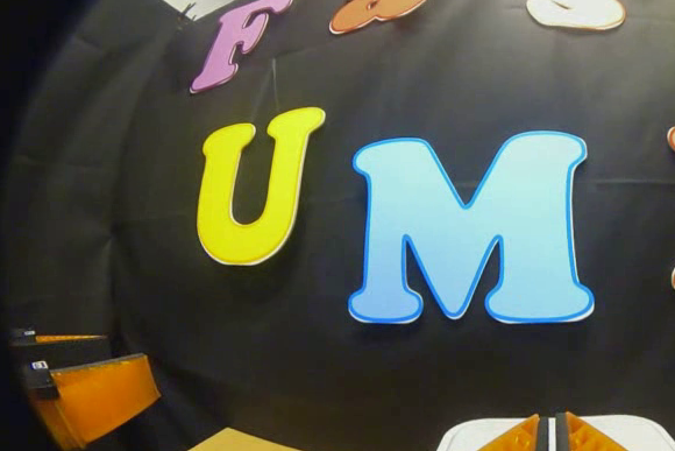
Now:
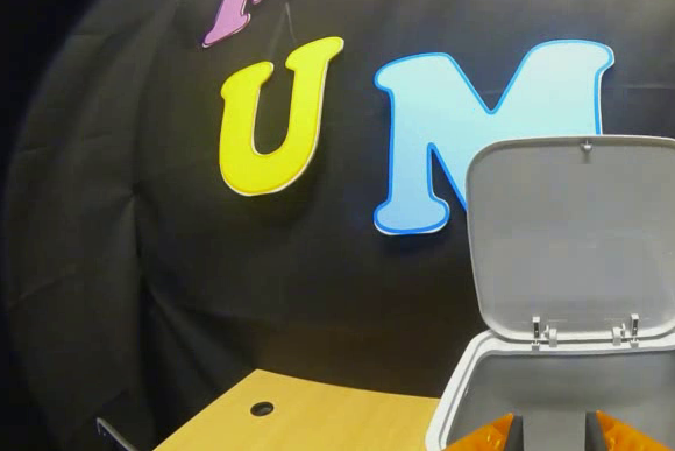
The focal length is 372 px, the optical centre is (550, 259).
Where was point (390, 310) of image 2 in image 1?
[362, 391]
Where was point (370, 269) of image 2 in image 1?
[343, 350]
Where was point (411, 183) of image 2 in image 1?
[386, 273]
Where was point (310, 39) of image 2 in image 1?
[293, 106]
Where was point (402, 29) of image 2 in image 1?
[382, 108]
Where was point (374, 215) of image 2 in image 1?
[348, 301]
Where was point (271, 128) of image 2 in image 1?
[250, 198]
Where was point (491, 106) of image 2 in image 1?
[466, 201]
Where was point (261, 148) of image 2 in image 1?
[239, 217]
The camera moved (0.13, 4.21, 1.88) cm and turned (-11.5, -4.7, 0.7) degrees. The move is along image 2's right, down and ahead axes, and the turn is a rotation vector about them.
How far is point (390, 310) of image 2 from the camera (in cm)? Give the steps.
Same point in image 1: (362, 391)
Lens distortion: too large to triangulate
Depth ≈ 55.0 cm
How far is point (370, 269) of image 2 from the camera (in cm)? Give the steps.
Same point in image 1: (343, 350)
Lens distortion: too large to triangulate
Depth ≈ 52.8 cm
